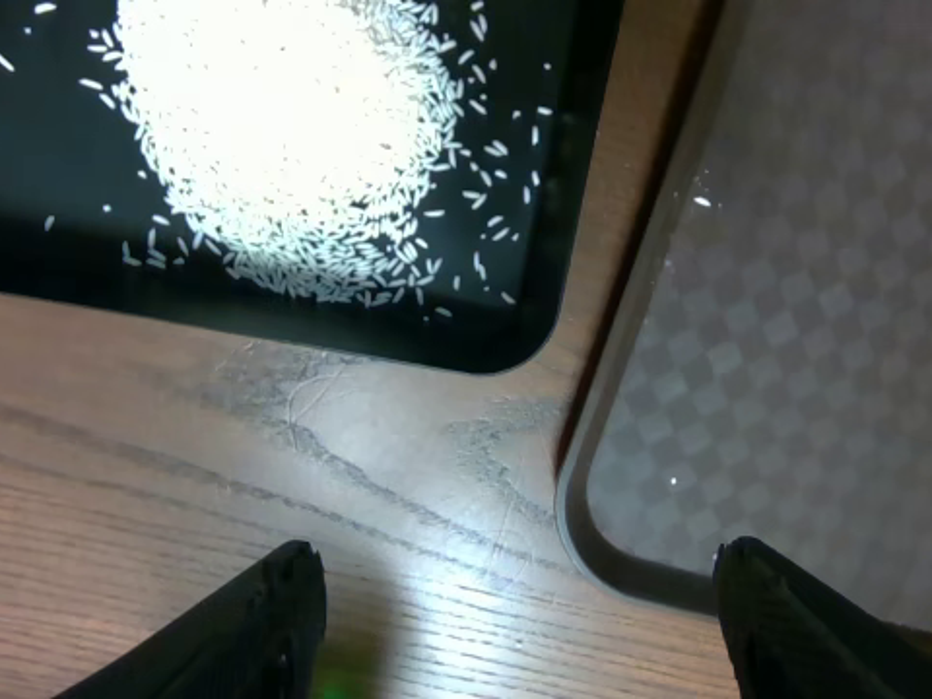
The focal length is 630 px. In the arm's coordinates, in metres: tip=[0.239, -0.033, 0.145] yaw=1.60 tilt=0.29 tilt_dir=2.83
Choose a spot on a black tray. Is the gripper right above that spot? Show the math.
Black tray: at (59, 162)
Going straight down, the gripper lands at: (476, 382)
Offset right in the image ≈ -0.145 m
Offset up in the image ≈ 0.075 m
Image right, in the arm's axes = (cos(yaw), sin(yaw)) = (cos(1.60), sin(1.60)) = (-0.029, 1.000)
Image up, in the arm's axes = (-sin(yaw), cos(yaw)) = (-1.000, -0.029)
Move = offset right × image right + offset up × image up = -0.145 × (-0.029, 1.000) + 0.075 × (-1.000, -0.029) = (-0.071, -0.147) m
Goal = tip + move = (0.239, -0.033) + (-0.071, -0.147) = (0.168, -0.180) m
Distance to move = √((-0.071)² + (-0.147)²) = 0.163 m
Lined up (within 0.02 m)? 0.163 ≥ 0.02, so no
